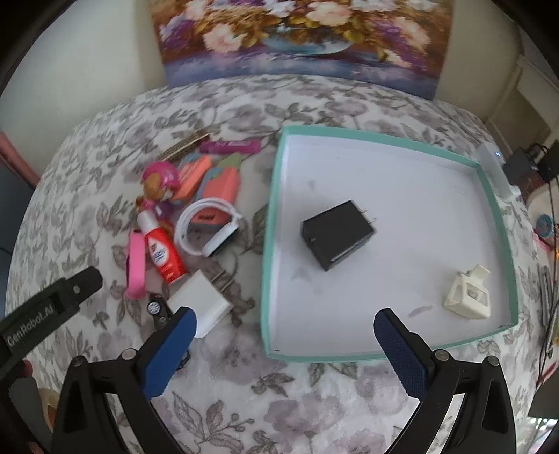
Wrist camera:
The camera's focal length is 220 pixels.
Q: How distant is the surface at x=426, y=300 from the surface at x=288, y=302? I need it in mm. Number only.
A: 137
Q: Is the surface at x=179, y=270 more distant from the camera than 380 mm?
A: No.
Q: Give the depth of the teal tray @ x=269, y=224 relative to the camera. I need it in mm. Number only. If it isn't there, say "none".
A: 176
